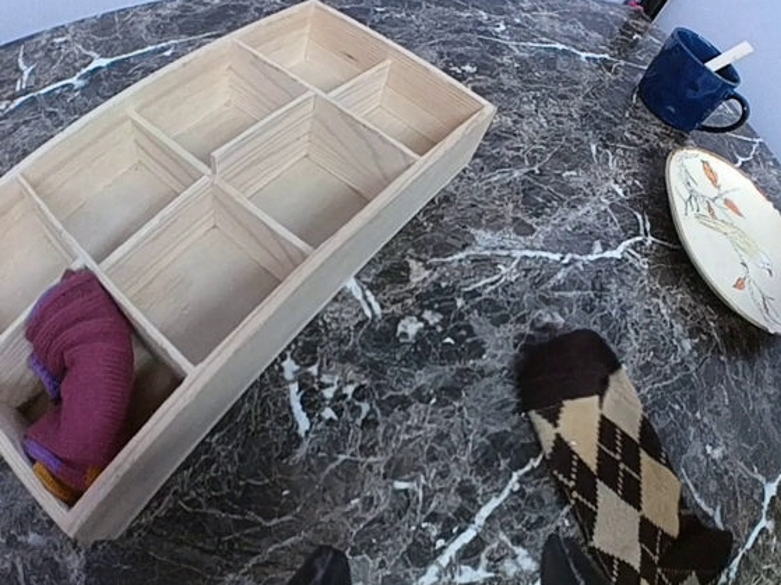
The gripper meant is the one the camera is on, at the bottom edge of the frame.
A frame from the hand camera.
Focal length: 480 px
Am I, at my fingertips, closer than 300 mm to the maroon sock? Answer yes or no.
Yes.
